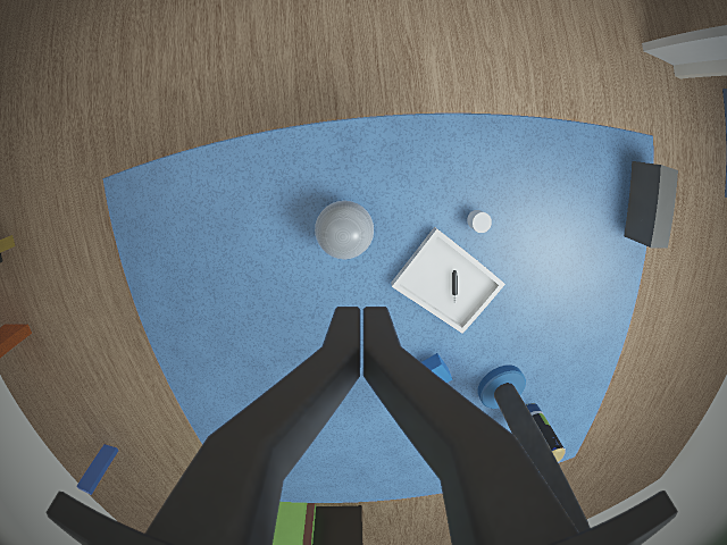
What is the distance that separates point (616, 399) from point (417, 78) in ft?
8.243

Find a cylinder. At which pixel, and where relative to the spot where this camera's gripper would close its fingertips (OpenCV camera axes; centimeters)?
[479, 220], offset (15.1, -8.3, 27.9)

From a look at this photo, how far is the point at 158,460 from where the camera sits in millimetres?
1835

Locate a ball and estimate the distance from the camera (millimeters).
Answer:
(344,229), 333 millimeters

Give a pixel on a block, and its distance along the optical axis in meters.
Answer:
[651,204], 0.334 meters

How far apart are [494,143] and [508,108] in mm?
951

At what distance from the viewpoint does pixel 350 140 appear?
363 millimetres

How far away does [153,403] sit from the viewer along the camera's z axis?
1.587 meters

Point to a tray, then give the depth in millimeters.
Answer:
(436, 281), 427 millimeters

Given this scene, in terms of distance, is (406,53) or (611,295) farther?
(406,53)

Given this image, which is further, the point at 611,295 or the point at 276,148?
the point at 611,295

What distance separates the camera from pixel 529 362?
1.604 feet

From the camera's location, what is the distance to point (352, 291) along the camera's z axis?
0.433 metres

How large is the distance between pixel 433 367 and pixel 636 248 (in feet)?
1.441

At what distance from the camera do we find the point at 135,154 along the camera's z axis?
42.48 inches

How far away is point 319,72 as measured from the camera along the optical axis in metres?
1.009

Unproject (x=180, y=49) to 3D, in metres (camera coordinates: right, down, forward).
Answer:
(-0.785, -0.955, 0.927)

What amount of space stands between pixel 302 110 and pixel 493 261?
3.192 ft

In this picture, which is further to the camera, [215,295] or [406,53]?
[406,53]

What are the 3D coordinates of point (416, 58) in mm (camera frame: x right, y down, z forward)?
(203, -824, 993)

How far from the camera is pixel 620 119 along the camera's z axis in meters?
1.036
